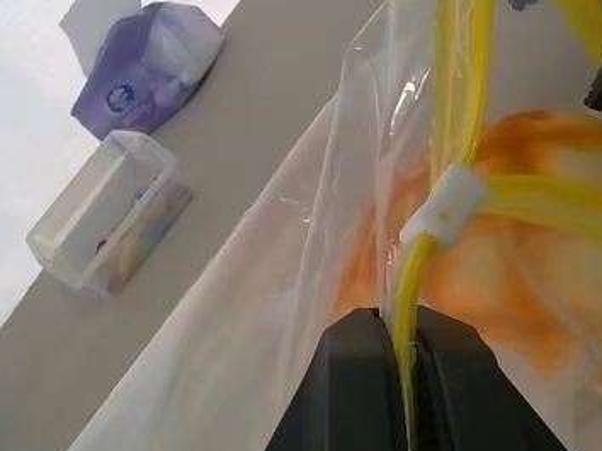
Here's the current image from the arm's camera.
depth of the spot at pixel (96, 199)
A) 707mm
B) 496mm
B
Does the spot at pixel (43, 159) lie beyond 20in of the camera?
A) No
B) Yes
B
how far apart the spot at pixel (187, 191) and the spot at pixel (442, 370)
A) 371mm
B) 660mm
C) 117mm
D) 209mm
A
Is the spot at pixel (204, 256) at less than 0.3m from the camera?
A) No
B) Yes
A
